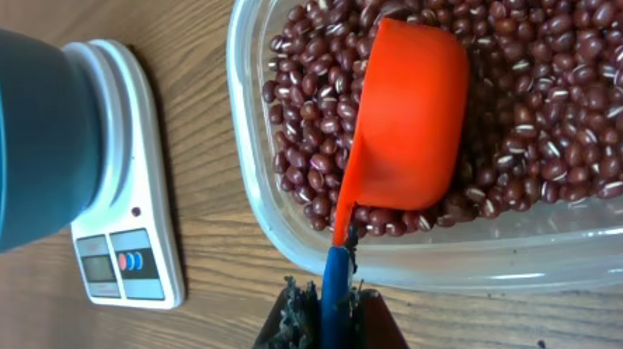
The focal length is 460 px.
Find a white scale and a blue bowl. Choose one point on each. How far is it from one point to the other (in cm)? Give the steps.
White scale: at (122, 234), depth ≈ 35.3 cm
Blue bowl: at (23, 119), depth ≈ 27.3 cm
Gap across the image ≈ 8.7 cm
Depth gap = 35.3 - 27.3 = 8.0 cm
Distance = √(gap across the image² + depth gap²) = √(8.7² + 8.0²) = 11.8 cm
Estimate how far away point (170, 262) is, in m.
0.33
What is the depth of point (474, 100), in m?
0.16
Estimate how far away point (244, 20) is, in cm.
16.6
